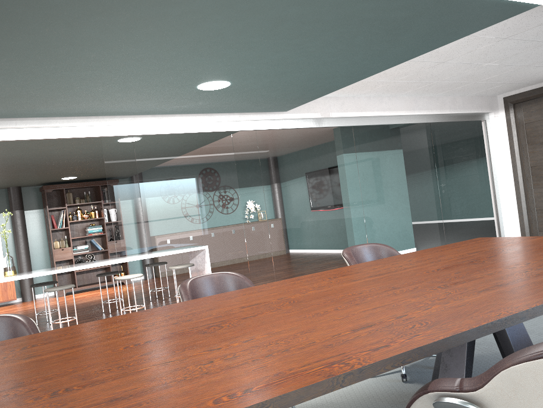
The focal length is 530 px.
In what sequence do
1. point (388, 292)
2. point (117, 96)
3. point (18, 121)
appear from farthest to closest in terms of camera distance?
point (18, 121) > point (117, 96) > point (388, 292)

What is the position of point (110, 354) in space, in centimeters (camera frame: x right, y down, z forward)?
(-48, 45, 157)

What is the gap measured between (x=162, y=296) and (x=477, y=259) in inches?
119

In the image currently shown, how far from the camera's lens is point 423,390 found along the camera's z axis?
120 centimetres

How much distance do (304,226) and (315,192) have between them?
0.39 meters

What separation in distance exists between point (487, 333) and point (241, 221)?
3.93 meters

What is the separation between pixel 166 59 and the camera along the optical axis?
3150 mm

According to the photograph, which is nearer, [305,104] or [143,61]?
[143,61]

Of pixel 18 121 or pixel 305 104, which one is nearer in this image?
pixel 18 121

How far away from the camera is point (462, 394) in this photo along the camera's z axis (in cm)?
111

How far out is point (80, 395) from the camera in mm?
1206

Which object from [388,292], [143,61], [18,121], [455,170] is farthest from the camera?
[455,170]

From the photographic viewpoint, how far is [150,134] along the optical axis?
4.79 metres

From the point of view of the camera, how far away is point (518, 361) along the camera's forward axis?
1021mm

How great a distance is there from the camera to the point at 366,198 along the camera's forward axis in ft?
19.8

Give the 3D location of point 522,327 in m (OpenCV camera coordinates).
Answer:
(1.08, 0.53, 2.26)

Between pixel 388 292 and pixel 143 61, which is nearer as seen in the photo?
pixel 388 292

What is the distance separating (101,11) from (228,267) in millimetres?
3139

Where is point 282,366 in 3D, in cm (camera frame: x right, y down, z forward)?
(3, 38, 123)

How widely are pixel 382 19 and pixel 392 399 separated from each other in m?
2.06

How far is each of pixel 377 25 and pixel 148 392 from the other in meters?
2.53

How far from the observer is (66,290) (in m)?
9.33

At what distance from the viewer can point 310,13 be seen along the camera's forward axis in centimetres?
270
